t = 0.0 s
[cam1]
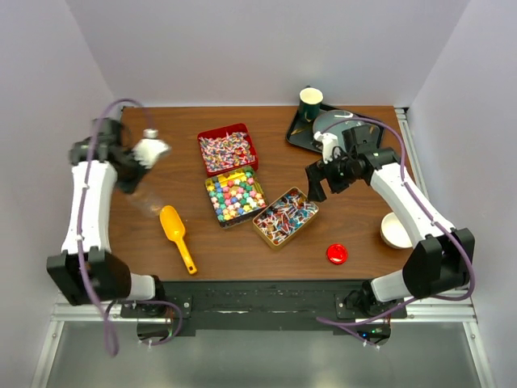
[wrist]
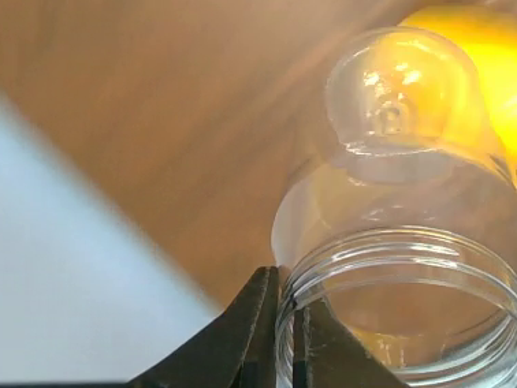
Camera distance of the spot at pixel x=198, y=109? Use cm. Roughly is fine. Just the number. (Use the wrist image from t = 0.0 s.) 35
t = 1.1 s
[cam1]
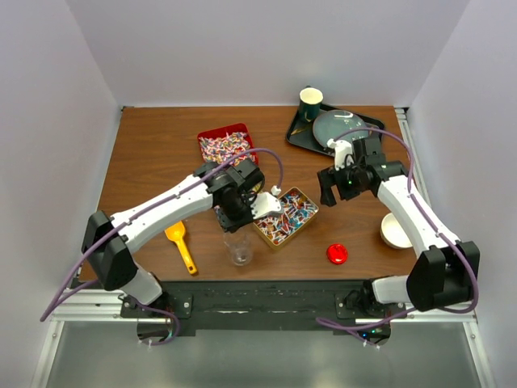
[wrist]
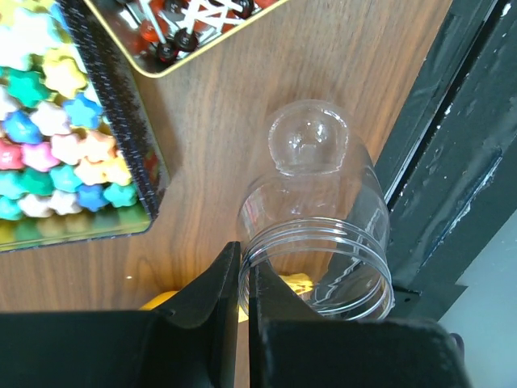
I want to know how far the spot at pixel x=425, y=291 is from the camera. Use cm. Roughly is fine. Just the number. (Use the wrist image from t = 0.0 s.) 13
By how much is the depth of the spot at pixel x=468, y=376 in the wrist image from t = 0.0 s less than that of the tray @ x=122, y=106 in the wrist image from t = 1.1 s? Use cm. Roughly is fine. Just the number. 6
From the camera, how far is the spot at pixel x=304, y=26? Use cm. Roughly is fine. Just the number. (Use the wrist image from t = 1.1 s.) 20
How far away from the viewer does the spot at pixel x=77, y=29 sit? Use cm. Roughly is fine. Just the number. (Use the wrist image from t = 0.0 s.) 35
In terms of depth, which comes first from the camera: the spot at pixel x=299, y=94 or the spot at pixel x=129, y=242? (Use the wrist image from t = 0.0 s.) spot at pixel x=299, y=94
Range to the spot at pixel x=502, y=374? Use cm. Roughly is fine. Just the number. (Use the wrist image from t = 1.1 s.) 45
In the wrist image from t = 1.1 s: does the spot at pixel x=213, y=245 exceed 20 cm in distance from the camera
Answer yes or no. Yes
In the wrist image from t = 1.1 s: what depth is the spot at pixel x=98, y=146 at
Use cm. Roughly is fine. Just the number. 22
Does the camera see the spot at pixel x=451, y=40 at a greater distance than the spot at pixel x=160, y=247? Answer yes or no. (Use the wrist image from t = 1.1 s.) No
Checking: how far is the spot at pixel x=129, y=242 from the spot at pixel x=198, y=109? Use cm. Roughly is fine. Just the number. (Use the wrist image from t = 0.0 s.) 13
